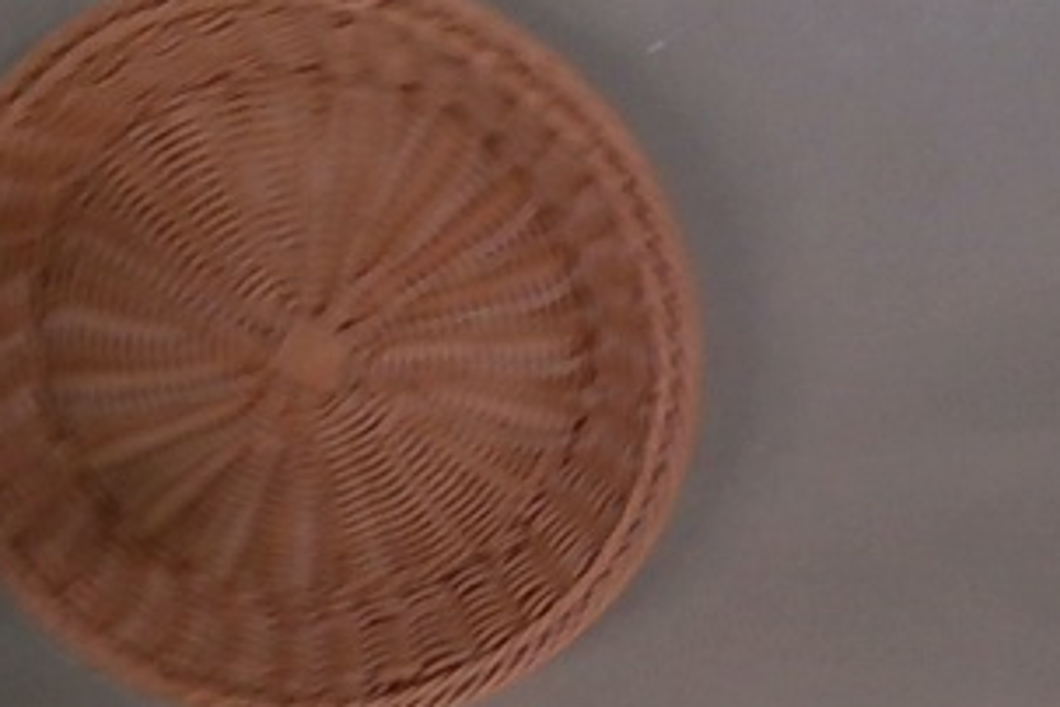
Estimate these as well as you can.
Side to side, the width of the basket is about 28.9 cm.
